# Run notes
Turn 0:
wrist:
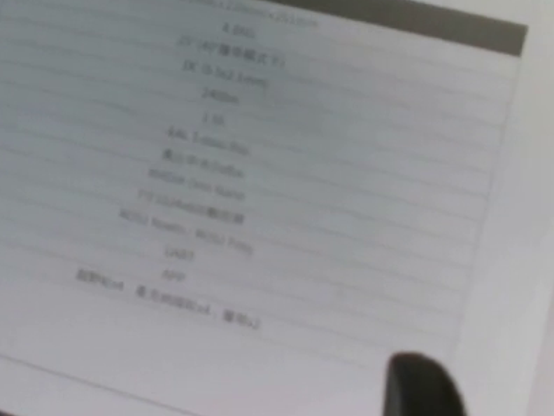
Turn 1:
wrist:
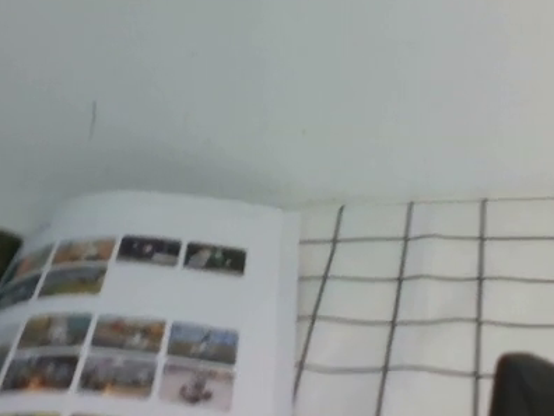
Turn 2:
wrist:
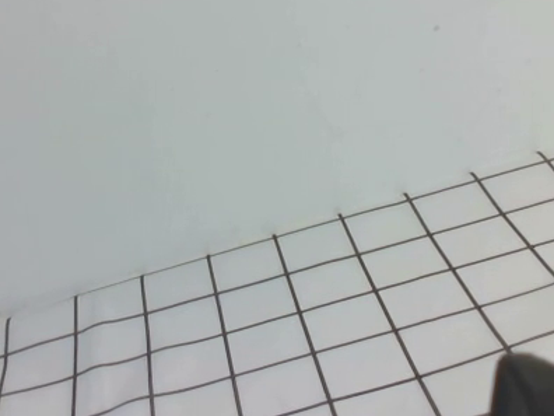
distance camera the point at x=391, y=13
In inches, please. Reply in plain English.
The depth is 20.2 inches.
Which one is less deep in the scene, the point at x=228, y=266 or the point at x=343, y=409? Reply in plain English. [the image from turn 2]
The point at x=343, y=409, by the look of it.
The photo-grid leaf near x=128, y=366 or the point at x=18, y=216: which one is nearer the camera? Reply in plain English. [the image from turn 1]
That's the photo-grid leaf near x=128, y=366.
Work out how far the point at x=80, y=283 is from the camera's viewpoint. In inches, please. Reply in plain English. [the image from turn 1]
The depth is 20.2 inches.
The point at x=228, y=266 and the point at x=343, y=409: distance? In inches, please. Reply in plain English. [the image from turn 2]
It comes to 5.7 inches.
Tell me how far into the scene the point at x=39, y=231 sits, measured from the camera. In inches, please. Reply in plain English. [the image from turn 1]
Roughly 22.9 inches from the viewpoint.
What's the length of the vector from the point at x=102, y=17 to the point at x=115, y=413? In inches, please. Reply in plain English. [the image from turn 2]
Close to 8.8 inches.
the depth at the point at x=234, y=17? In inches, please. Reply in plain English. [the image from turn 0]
About 8.7 inches.
